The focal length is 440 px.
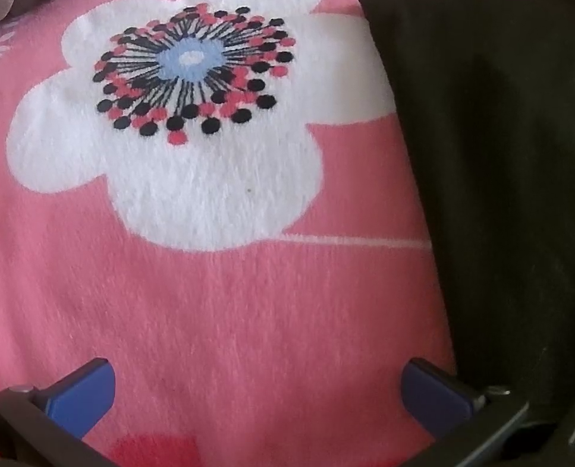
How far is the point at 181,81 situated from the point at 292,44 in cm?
6.9

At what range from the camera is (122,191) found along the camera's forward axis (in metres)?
0.201

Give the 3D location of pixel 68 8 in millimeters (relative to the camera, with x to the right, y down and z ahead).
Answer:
(-190, -205, 325)

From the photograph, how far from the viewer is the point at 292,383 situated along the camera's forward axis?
149 mm

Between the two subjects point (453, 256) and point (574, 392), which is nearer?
point (574, 392)

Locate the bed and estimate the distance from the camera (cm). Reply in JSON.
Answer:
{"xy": [194, 316], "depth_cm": 16.5}

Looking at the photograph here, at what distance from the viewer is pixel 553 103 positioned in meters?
0.183

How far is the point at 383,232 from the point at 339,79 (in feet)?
0.315

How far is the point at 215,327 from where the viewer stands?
0.162 metres

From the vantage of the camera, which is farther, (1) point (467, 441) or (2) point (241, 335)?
(2) point (241, 335)

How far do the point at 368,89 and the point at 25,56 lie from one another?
0.264m

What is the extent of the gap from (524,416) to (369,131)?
15.2 centimetres

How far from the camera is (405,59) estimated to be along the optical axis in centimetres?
21.4

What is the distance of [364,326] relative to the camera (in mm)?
157

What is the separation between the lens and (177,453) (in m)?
0.138

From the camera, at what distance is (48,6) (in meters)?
0.336

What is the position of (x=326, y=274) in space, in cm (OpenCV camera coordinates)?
(1.5, 1.6, 17.0)
